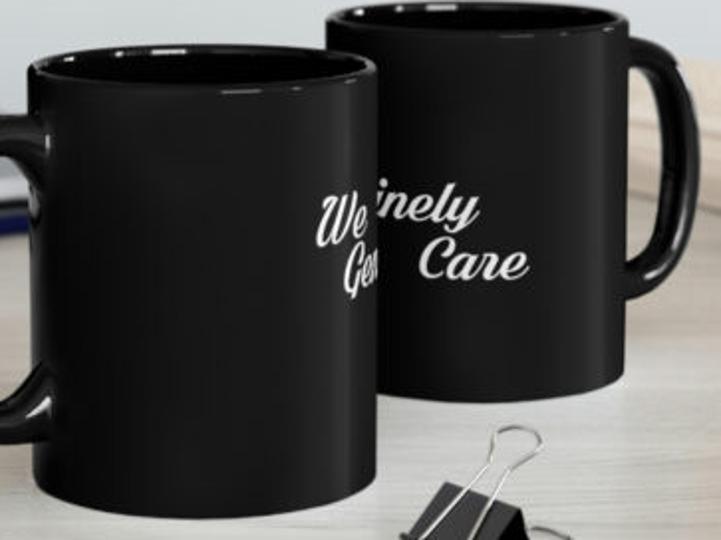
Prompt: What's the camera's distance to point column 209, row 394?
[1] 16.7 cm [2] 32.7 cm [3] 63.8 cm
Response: 3

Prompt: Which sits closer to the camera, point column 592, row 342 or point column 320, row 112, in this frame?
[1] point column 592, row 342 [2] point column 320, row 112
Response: 2

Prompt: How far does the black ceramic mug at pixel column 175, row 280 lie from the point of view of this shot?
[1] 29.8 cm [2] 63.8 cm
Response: 2

